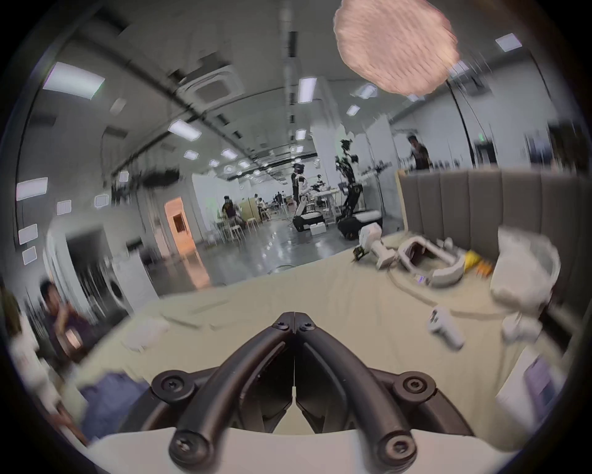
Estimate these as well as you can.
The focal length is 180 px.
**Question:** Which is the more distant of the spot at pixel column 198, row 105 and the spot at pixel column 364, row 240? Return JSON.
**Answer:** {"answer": "spot at pixel column 198, row 105"}

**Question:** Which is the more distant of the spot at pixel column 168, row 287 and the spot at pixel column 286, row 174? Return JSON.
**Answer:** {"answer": "spot at pixel column 286, row 174"}

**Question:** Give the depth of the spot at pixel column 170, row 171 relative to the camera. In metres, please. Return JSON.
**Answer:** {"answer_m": 5.40}

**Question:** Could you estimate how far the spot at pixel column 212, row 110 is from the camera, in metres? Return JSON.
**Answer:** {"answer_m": 4.72}

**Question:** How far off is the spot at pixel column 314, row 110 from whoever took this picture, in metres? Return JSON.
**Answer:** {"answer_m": 5.03}

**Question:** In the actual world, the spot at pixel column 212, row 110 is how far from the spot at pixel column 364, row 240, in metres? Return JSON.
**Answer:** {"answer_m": 6.88}

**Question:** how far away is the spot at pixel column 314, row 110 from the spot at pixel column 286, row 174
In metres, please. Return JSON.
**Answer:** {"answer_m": 2.77}

